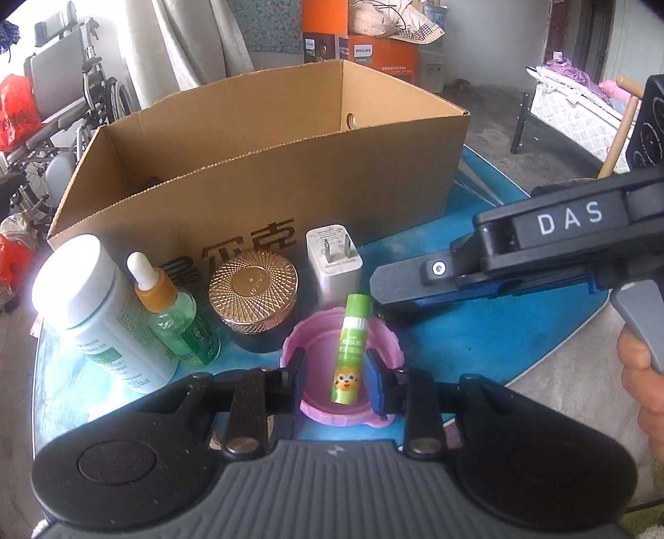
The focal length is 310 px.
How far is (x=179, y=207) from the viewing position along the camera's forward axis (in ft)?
0.513

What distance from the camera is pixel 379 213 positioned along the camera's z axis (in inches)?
9.59

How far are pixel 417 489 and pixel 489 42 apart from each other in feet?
10.679

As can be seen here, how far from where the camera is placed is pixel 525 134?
157.6 cm

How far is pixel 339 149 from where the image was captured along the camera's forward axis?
179 millimetres

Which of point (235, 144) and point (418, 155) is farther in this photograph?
point (235, 144)

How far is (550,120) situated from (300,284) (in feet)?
5.100

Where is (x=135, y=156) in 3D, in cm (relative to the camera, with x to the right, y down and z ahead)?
(-23.4, -15.0, 28.7)

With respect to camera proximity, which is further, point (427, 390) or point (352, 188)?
point (352, 188)

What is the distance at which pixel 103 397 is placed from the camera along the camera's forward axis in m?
0.176

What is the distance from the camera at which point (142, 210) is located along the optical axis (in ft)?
0.474

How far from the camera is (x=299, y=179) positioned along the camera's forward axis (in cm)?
18.3

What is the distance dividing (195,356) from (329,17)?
1507mm

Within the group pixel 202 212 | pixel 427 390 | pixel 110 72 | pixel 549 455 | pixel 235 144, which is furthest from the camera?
pixel 110 72

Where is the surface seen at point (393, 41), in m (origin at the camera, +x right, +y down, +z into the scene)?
(0.270, -1.117, 1.086)

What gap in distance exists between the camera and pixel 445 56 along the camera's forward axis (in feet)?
5.713

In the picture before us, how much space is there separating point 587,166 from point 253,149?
210.1cm

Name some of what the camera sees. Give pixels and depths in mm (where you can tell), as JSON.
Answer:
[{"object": "green glue stick", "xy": [347, 348]}, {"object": "gold-lidded jar", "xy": [253, 292], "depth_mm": 181}, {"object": "wheelchair", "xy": [62, 82]}, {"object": "open cardboard box", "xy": [265, 166], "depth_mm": 165}, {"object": "dropper bottle", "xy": [174, 315], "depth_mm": 156}, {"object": "white charger", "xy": [335, 261], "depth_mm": 193}]
